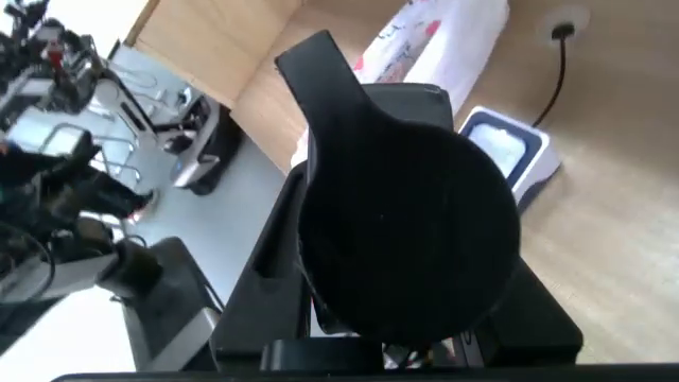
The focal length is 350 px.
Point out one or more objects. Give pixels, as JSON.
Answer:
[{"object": "dark pack", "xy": [402, 222]}]

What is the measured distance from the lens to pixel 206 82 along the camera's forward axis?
2.626 feet

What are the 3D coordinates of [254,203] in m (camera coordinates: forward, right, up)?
(1.841, -0.443, -0.069)

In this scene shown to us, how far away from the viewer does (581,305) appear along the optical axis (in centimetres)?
33.3

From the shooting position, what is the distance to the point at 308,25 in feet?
2.53

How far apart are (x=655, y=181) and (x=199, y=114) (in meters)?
2.18

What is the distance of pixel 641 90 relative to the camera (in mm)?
360

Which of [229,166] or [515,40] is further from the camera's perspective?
[229,166]

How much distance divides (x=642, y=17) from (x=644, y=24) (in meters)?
0.01

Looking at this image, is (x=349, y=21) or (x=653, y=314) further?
(x=349, y=21)

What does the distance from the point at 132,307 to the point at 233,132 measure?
1547 mm

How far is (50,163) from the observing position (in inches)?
20.27

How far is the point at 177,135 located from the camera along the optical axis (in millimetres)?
2089

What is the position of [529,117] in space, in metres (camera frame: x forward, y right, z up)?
(0.421, 0.236, 0.090)

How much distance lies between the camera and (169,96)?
2426 millimetres

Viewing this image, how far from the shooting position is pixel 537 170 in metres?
0.37

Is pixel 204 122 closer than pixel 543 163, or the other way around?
pixel 543 163

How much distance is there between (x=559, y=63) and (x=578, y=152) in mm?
123
